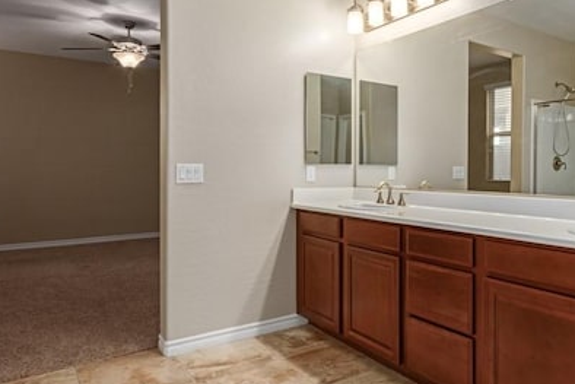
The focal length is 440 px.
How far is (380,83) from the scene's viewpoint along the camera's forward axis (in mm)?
3111

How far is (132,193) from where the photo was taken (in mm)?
6967

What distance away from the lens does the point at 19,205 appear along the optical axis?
20.4 ft

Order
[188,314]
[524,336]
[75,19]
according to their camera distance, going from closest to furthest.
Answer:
[524,336], [188,314], [75,19]

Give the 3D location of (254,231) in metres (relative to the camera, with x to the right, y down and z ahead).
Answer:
(-0.20, 0.25, 2.94)

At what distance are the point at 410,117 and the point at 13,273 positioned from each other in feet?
14.0

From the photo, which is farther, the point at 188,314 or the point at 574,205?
the point at 188,314

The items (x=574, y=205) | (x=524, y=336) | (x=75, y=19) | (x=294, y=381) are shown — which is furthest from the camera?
(x=75, y=19)

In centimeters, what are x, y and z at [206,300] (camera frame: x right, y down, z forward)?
(-48, 65, 281)

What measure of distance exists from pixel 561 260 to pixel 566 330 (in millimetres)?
234

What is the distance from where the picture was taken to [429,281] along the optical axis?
1.98 m

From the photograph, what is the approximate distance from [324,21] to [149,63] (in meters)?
4.06

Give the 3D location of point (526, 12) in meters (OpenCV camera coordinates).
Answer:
(1.22, -0.92, 2.10)

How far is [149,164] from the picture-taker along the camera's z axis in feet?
23.1

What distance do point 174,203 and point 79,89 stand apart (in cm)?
466

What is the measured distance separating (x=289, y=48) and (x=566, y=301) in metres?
2.25

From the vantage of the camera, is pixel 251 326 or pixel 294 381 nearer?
pixel 294 381

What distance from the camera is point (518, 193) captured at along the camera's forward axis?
2180mm

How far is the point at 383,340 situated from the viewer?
2.29 m

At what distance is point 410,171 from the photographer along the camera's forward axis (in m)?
2.90

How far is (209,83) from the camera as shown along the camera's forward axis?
8.92 ft

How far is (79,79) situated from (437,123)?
546cm

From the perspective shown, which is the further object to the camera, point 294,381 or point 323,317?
point 323,317
